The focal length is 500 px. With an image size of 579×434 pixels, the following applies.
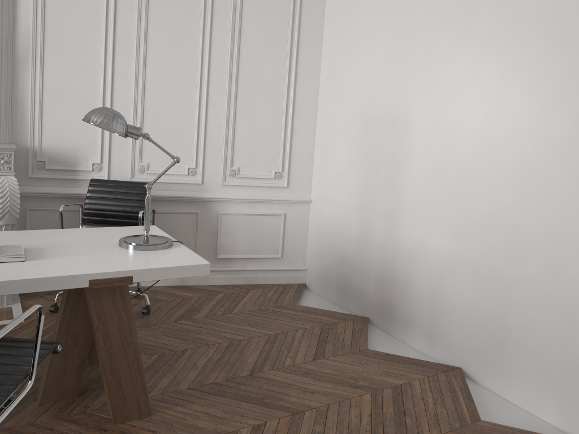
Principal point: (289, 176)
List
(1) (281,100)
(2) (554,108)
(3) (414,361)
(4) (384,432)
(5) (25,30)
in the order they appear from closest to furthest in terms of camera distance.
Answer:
(4) (384,432) → (2) (554,108) → (3) (414,361) → (5) (25,30) → (1) (281,100)

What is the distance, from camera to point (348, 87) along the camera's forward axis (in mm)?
4119

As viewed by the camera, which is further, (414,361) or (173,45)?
(173,45)

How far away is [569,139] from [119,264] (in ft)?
7.51

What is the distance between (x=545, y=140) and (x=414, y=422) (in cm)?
161

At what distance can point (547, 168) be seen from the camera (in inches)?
105

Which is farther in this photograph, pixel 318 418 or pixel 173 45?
pixel 173 45

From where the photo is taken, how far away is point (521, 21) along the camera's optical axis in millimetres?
2799

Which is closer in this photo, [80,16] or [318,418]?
[318,418]

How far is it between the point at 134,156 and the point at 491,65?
2.77 m

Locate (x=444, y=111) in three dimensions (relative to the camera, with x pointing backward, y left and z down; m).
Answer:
(-3.26, -1.01, -0.43)

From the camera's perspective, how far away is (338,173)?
4.21 meters

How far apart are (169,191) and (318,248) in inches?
54.8

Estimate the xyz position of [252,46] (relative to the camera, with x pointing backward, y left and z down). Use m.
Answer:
(-4.28, 0.32, -1.11)

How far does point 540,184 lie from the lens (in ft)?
8.83

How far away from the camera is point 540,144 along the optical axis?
2.69 metres

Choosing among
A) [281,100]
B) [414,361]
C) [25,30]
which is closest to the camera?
[414,361]

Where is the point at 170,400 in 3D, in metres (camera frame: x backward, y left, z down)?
(-2.52, 0.60, 1.13)

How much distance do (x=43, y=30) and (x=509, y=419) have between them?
13.3ft

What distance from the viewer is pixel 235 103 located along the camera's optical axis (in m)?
4.28

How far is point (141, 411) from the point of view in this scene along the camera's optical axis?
2346mm

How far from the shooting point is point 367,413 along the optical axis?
2.53 m

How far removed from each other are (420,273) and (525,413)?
40.1 inches
